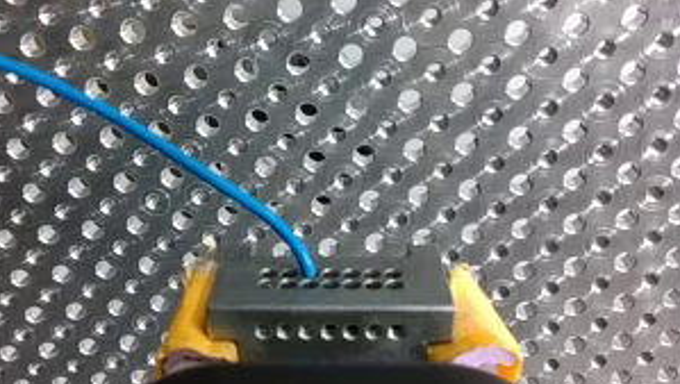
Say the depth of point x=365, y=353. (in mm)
Maybe 123 mm.
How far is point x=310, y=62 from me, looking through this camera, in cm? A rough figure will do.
About 26 cm.
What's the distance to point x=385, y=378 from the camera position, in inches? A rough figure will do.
I'd estimate 4 in.
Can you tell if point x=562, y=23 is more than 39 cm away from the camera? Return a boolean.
false
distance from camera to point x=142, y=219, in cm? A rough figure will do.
Roughly 29 cm.
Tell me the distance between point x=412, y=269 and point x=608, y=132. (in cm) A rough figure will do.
That's roughly 16 cm.
